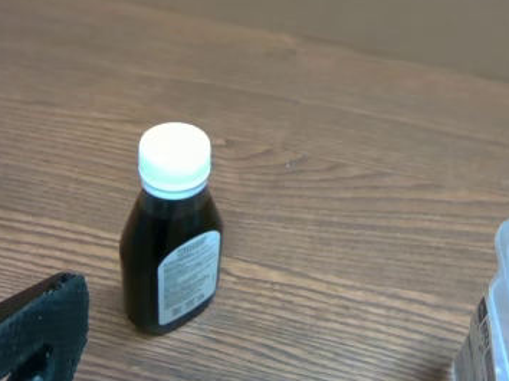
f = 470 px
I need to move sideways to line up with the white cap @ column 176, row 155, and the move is 5 cm left.
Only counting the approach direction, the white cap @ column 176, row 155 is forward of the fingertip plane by 10 cm.
